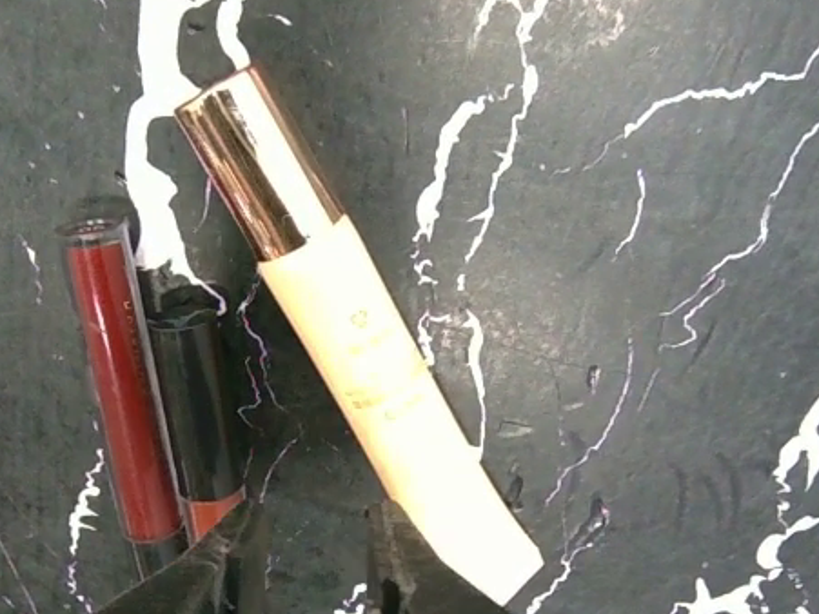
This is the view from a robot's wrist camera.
<question>From the middle of the image, which direction, left or right, should a sideways sweep go so that it meets the red gloss tube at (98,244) on its way to the border?</question>
<answer>Left</answer>
<question>Which side edge, right or left, could the red gloss tube reach only after the longer sideways trip?</question>
<answer>Right</answer>
<question>To get the black cap at (206,433) centred in the shot as soon as possible, should the camera turn left or right?</question>
<answer>Left</answer>
<question>To protect a centred gripper from the black cap at (206,433), on which side should a bumper pad go, right or left?</question>
<answer>Left</answer>
